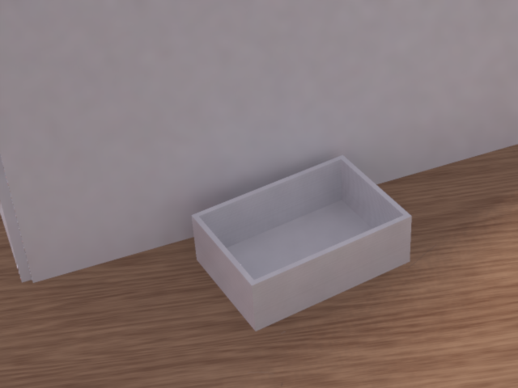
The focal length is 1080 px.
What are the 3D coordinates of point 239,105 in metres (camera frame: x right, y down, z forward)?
(-0.012, -0.055, 0.675)

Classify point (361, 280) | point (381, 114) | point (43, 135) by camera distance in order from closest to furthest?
point (43, 135) < point (361, 280) < point (381, 114)

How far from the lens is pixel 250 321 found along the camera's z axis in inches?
25.71

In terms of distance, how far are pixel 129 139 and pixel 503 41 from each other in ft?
0.854

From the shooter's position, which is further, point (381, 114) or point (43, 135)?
point (381, 114)

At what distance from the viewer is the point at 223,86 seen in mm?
663

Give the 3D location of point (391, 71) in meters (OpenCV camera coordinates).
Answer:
(0.086, -0.080, 0.703)

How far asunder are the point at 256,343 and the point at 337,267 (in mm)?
68

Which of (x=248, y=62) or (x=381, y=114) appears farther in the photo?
(x=381, y=114)

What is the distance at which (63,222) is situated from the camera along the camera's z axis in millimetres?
678

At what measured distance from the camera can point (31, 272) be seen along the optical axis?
691 mm

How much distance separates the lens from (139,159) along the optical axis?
671 millimetres

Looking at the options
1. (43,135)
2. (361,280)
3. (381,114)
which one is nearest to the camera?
(43,135)

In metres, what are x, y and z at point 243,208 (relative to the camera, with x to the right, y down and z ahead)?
(-0.010, 0.010, 0.697)

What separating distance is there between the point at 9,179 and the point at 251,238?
164 millimetres

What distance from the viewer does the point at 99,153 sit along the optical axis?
0.657 metres

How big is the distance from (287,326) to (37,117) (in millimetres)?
194

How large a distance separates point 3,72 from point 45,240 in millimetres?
125

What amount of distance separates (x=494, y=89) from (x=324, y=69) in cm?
13.7

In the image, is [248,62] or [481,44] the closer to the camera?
[248,62]

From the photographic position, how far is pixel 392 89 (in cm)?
71.3

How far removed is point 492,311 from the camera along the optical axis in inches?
25.73

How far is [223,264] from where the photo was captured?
25.97 inches
